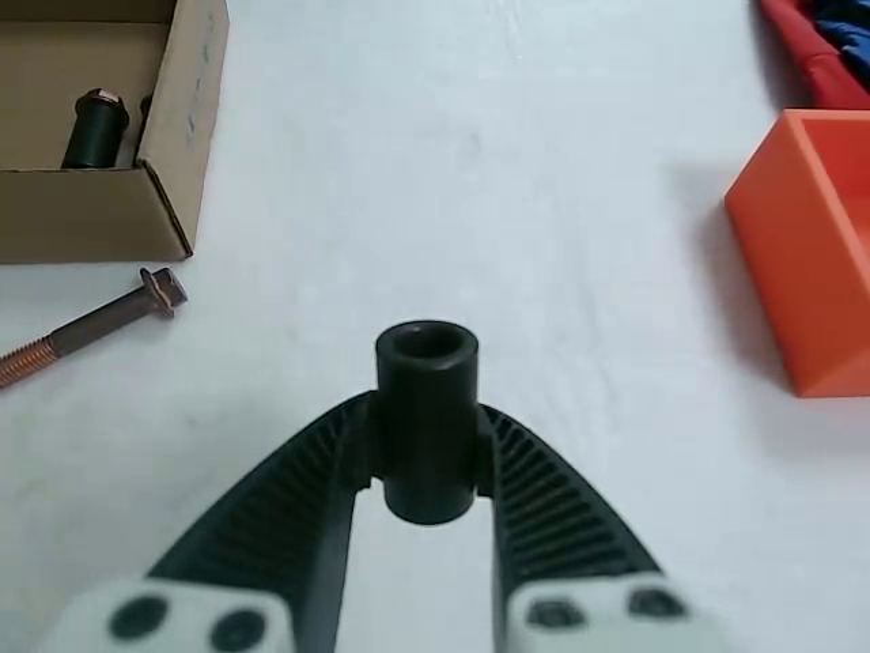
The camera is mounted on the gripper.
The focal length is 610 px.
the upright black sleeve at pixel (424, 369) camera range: 11.8 cm.
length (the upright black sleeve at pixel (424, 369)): 4.5 cm.
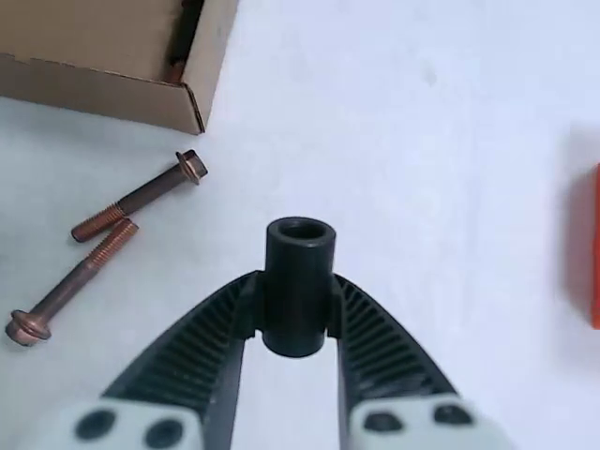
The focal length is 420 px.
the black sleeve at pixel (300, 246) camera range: 11.5 cm.
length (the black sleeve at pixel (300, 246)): 4.3 cm.
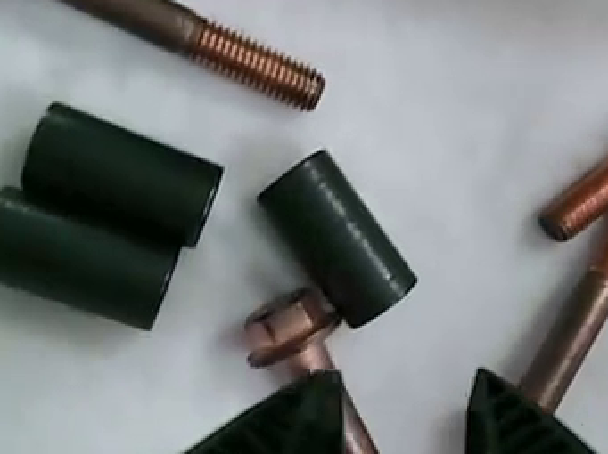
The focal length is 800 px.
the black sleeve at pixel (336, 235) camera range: 16.3 cm.
